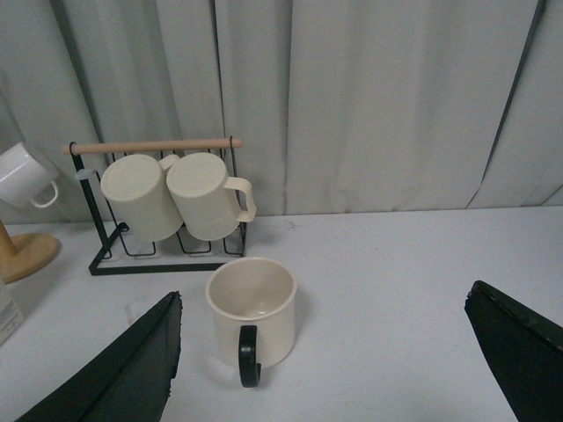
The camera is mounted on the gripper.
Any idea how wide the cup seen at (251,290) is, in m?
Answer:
0.081 m
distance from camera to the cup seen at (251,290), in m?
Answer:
0.425 m
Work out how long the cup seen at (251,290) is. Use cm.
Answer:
13.4 cm
